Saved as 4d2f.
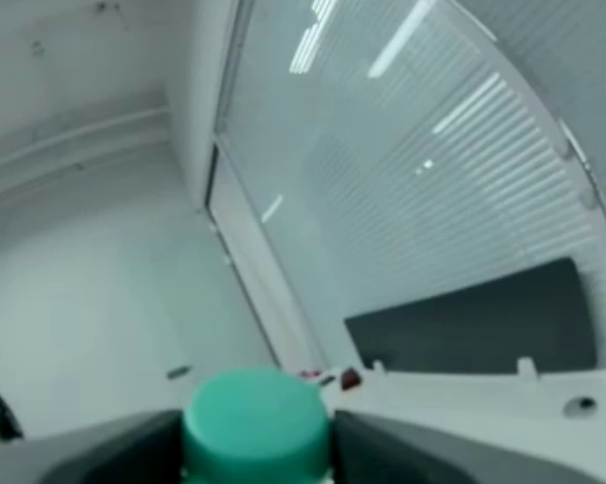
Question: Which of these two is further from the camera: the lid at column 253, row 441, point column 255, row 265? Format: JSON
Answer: {"value": "point column 255, row 265"}

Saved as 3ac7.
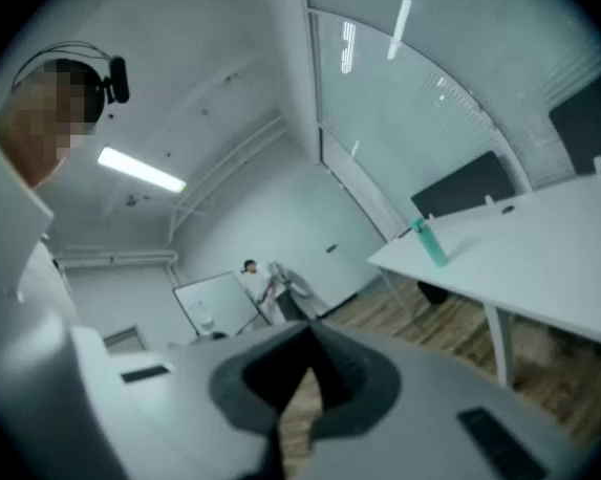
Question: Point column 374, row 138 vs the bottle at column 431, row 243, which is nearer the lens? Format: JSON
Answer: {"value": "bottle at column 431, row 243"}

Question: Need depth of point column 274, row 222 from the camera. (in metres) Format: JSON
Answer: {"value_m": 3.03}

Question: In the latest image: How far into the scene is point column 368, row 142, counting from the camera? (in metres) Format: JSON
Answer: {"value_m": 1.24}

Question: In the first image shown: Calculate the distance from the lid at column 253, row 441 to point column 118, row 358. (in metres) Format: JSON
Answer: {"value_m": 2.57}

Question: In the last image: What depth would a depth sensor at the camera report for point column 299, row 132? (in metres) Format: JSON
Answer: {"value_m": 2.52}

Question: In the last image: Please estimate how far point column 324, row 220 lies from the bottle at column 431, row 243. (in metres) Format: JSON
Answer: {"value_m": 2.20}

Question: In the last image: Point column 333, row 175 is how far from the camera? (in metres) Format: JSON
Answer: {"value_m": 2.68}

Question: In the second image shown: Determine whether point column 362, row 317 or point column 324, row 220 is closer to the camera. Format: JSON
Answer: {"value": "point column 362, row 317"}

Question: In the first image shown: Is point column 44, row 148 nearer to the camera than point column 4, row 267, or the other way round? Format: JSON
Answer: {"value": "point column 4, row 267"}

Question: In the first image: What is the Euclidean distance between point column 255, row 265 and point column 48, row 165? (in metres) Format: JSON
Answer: {"value_m": 2.46}

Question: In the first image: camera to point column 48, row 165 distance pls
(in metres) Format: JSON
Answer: {"value_m": 1.95}

